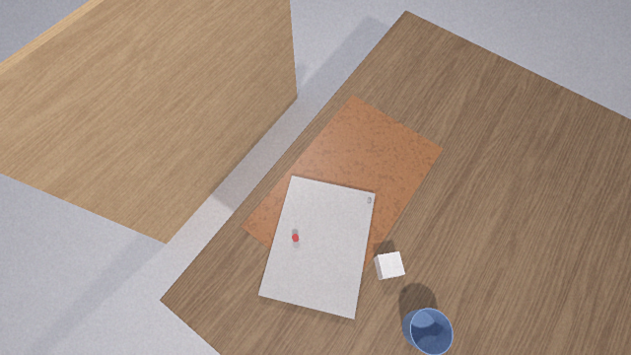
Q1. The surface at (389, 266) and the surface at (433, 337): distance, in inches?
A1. 4.6

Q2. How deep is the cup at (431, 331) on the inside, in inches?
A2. 1.8

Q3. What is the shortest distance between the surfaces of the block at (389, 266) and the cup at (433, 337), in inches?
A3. 2.0

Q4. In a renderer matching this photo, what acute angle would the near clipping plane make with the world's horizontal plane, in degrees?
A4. 22

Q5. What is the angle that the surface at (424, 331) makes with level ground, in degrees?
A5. 0

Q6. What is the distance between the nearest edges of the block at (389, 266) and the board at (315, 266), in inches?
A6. 0.7

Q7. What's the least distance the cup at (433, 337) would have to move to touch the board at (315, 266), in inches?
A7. 2.8

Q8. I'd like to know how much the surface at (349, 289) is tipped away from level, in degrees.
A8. 0

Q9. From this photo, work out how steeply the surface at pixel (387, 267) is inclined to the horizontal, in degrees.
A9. 0

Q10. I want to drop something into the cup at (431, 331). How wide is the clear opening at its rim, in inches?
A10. 2.2

